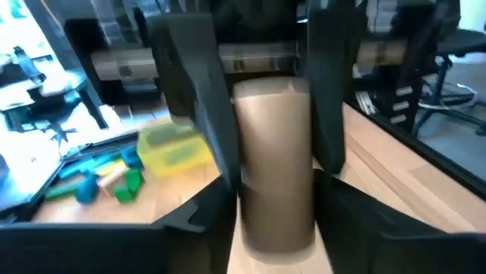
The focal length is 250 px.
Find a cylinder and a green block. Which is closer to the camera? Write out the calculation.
Cylinder: at (272, 99), depth ≈ 8.4 cm
Green block: at (134, 178), depth ≈ 47.7 cm
Depths: 8.4 < 47.7
Closer to the camera: cylinder
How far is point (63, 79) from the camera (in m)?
1.763
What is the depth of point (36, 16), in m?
2.541
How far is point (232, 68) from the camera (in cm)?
13.6
